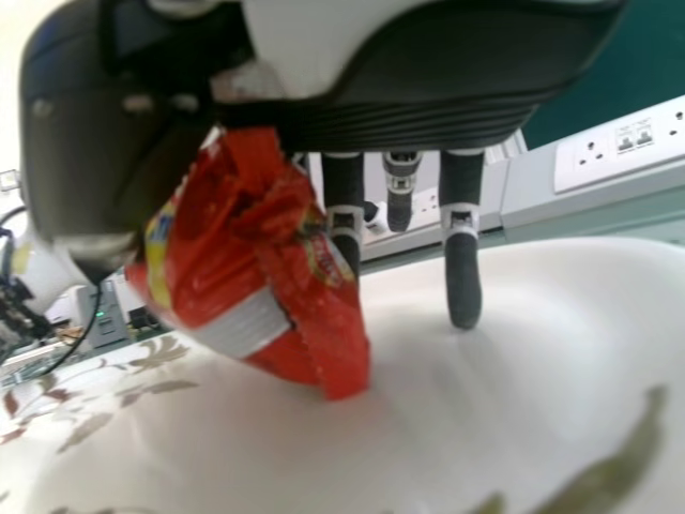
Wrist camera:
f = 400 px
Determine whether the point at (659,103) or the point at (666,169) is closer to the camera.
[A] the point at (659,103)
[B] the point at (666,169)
[B] the point at (666,169)

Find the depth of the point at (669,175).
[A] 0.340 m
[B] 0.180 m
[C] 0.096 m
[A] 0.340 m

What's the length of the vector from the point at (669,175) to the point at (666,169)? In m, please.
0.007 m

